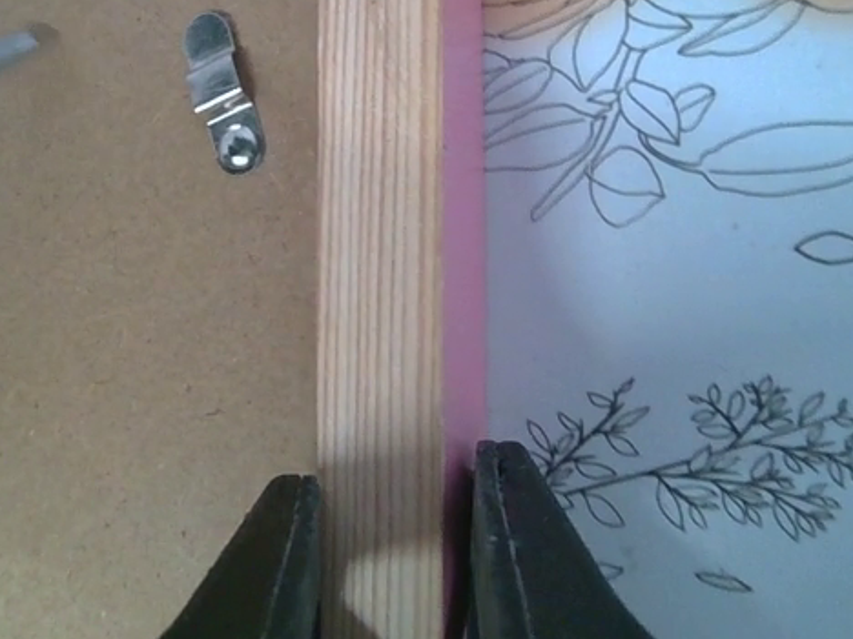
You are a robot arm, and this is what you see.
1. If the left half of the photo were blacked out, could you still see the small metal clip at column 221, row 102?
no
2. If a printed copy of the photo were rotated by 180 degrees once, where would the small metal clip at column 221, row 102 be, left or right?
right
